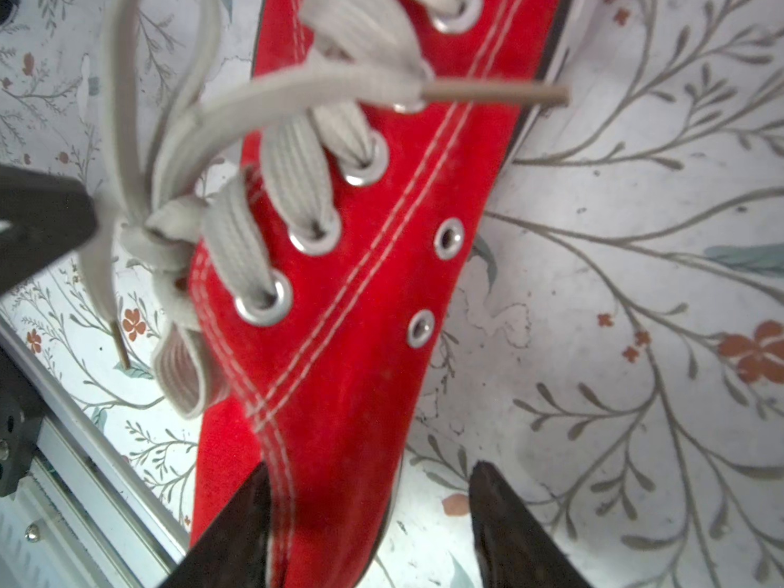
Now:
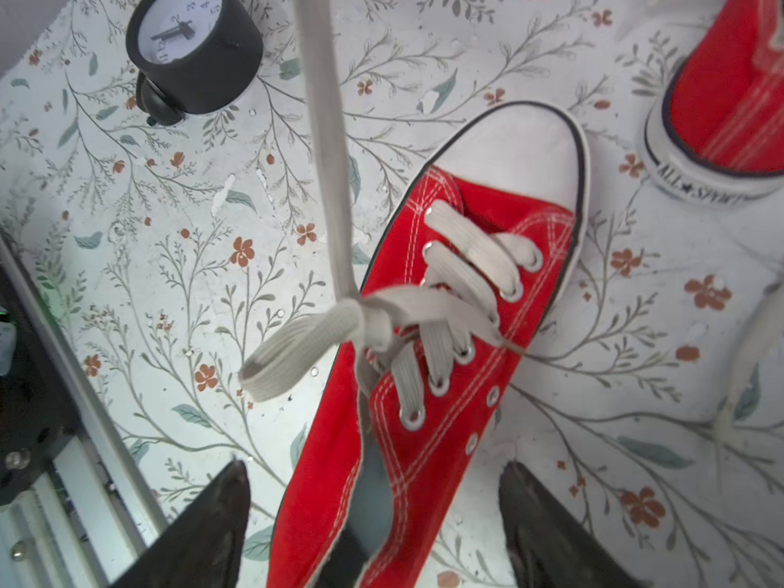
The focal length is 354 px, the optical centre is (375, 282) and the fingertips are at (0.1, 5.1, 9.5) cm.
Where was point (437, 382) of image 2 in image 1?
[309, 231]
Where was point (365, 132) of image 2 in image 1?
out of view
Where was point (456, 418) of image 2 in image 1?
[365, 290]
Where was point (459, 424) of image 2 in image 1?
[374, 298]
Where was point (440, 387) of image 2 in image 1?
[320, 238]
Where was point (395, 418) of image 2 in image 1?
[227, 311]
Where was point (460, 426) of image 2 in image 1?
[380, 301]
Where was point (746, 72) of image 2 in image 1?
out of view
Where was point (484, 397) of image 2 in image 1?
[428, 242]
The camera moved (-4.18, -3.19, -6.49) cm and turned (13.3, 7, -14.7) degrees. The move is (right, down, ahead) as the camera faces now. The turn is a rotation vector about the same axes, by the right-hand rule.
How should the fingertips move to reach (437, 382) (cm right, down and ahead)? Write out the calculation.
Match in image 1: (309, 231)
Lens distortion: small
Corrected for the turn = (309, 231) rotated by (-13.3, -7, 14.7) degrees = (269, 292)
Shift in x = 269 - 437 = -168 px
Pixels from centre = 269 - 375 = -106 px
Depth = (focal length * move right - pixels from centre * move ahead) / shift = (354 * (-4.18) - (-106) * (-6.49)) / (-168) = (-1479.72 - 687.94) / (-168) = -2167.66 / (-168) = 12.9 cm
Right of the camera ~ 2.3 cm
Down from the camera ~ 3.4 cm
Offset = (right, down, depth) - fingertips = (2.3, 3.4, 12.9) - (0.1, 5.1, 9.5) = (2.2, -1.7, 3.4) cm
Between the fingers? no
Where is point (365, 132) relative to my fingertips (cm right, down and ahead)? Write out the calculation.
Match in image 1: out of view, so can't triangulate
Depth by eye ~ 23.4 cm
Right of the camera ~ -0.7 cm
Down from the camera ~ -9.3 cm
Offset = (right, down, depth) - fingertips = (-0.7, -9.3, 23.4) - (0.1, 5.1, 9.5) = (-0.8, -14.4, 13.9) cm
Between the fingers? no
